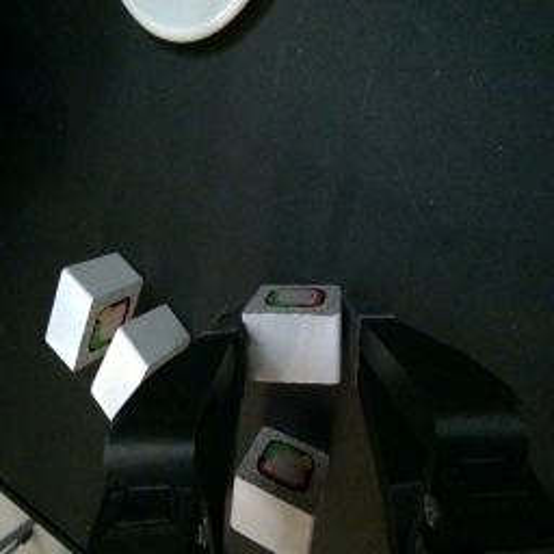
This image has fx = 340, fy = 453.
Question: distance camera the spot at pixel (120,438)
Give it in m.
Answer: approximately 0.071 m

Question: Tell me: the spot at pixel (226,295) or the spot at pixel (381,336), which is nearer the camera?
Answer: the spot at pixel (381,336)

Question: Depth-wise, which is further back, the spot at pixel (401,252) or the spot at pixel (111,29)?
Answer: the spot at pixel (111,29)

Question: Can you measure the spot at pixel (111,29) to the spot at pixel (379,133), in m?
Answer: approximately 0.146 m

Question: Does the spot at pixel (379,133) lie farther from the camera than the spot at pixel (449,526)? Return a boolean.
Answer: true

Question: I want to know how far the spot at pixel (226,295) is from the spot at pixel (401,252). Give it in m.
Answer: approximately 0.086 m

